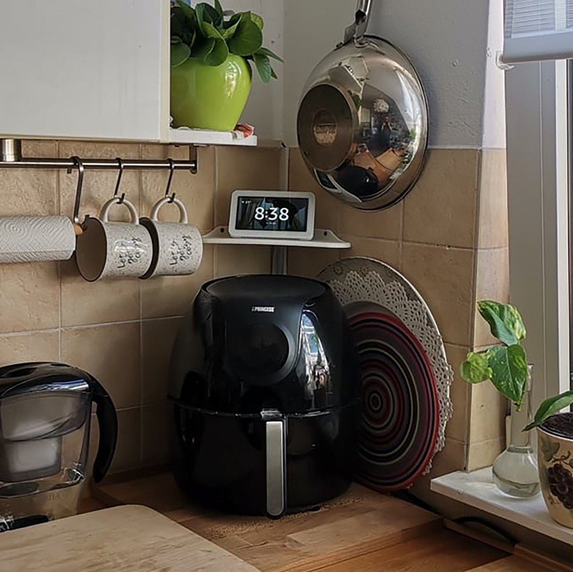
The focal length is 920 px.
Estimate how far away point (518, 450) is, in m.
1.377
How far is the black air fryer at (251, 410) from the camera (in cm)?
142.3
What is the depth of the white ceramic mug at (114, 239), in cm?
150.0
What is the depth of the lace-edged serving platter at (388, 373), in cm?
157.0
